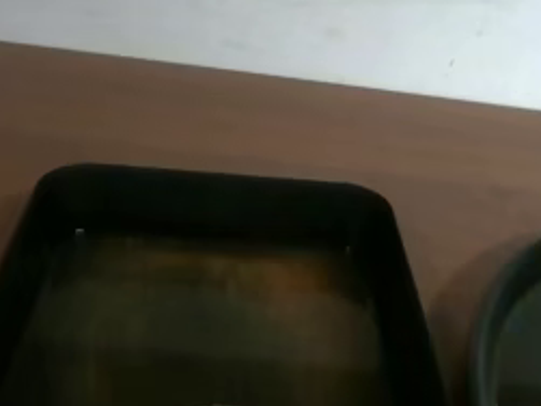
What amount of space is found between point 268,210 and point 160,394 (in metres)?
0.130

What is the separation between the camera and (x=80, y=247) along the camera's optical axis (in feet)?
1.286

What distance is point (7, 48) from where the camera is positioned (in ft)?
2.017

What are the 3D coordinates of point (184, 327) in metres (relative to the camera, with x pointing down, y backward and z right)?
(0.060, -0.348, -0.041)

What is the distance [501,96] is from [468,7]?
0.092m

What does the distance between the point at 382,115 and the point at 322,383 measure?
309 millimetres

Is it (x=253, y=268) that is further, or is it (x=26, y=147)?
(x=26, y=147)

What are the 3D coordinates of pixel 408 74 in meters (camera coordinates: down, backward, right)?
(-0.116, -0.623, 0.126)

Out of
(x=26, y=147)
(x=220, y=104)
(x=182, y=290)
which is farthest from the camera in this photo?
(x=220, y=104)

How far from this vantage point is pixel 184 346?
33.7 centimetres

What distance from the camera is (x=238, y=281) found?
1.245ft

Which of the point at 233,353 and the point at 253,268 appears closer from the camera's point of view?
the point at 233,353

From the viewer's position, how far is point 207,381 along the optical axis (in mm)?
320

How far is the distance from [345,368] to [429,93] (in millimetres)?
365

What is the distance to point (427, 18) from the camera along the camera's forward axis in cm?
59.4

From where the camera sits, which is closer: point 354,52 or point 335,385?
point 335,385

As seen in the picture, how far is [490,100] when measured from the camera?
2.072 ft

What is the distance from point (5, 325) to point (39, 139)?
0.205m

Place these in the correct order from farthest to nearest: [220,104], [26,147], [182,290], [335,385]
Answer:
[220,104] → [26,147] → [182,290] → [335,385]

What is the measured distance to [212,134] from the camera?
521 millimetres

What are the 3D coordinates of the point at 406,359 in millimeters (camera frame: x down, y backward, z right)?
(70, -315, 62)

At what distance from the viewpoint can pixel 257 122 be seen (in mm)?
549

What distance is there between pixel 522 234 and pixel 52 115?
34.2 centimetres
